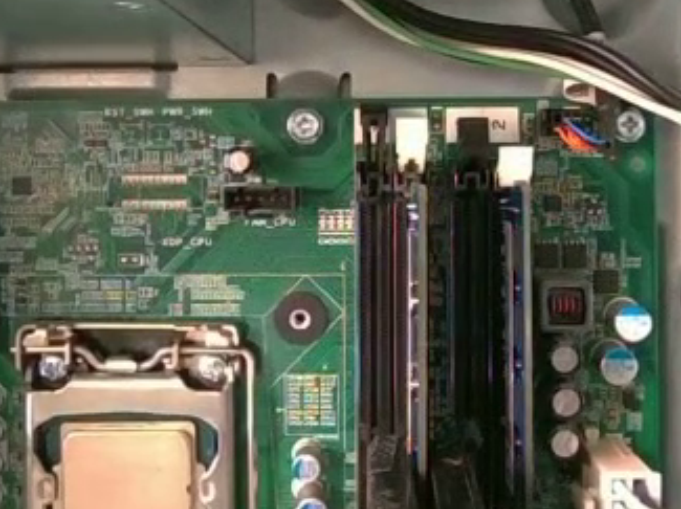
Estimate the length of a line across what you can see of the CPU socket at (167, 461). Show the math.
Real size ≈ 5.0 cm
Edges: (27, 468), (253, 457)
Size in pixels = √((253 - 27)² + (468 - 457)²) = 226 px
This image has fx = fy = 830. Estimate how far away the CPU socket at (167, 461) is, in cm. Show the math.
Depth = focal length × real size / size in pixels = 830 × 5.0 / 226 = 18.4 cm
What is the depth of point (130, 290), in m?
0.187
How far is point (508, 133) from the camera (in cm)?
18.2
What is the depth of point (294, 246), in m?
0.187
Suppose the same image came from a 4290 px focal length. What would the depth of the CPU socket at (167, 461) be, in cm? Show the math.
Depth = focal length × real size / size in pixels = 4290 × 5.0 / 226 = 94.9 cm
